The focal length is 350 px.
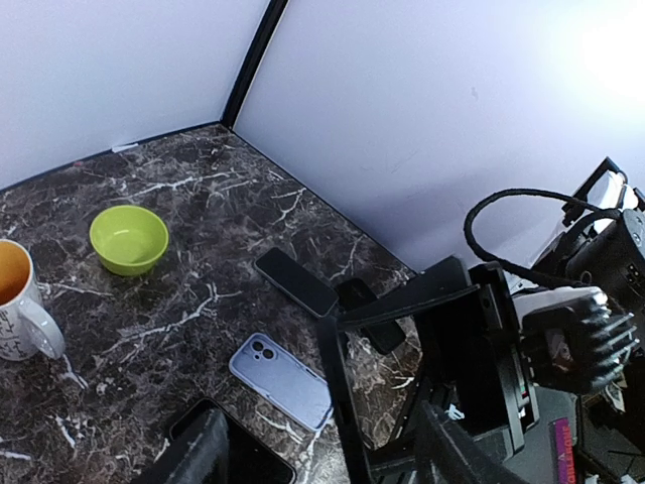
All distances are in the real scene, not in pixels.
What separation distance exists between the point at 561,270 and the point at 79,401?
0.490m

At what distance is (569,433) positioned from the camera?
0.555 m

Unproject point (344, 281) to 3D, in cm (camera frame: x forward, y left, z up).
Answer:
(64.0, -5.5, -7.0)

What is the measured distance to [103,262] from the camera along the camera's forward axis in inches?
15.80

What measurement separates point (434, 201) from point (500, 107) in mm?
257

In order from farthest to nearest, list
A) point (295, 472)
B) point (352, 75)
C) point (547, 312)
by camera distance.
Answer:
point (352, 75) → point (295, 472) → point (547, 312)

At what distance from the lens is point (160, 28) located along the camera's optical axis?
1.701ft

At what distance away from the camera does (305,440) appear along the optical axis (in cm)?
39.4

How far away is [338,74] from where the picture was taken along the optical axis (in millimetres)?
731

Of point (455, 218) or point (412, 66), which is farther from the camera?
point (455, 218)

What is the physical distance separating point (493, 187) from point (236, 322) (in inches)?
22.65

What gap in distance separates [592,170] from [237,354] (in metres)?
0.734

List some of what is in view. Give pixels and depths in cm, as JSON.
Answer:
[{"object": "green bowl", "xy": [128, 238], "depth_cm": 46.6}, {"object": "orange-lined mug", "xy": [15, 303], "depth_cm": 23.3}]

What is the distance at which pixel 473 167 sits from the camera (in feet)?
2.196

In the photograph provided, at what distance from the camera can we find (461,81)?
0.609 m

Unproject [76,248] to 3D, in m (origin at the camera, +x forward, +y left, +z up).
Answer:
(0.423, 0.348, -0.007)

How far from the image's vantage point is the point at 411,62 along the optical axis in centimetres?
64.0

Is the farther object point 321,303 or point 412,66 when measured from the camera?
point 412,66
